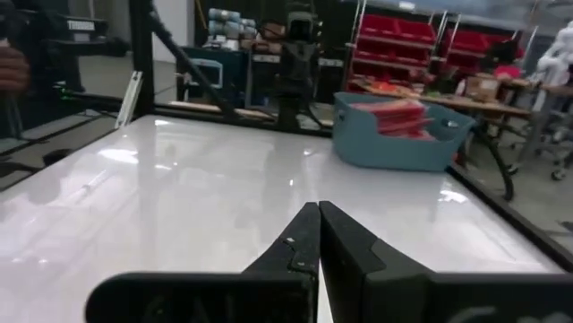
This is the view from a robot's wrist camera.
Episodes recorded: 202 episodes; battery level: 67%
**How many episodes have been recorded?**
202 episodes

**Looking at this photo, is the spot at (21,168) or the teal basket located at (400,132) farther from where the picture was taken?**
teal basket located at (400,132)

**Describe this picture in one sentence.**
A dark gripper reaches over a shiny white table with a basket of reddish items at its far edge, in a cluttered workshop-like room with racks of red bins behind.

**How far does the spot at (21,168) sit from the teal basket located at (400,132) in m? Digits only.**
0.647

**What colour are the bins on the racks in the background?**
The bins on the racks are red.

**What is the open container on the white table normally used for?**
Holding or carrying things

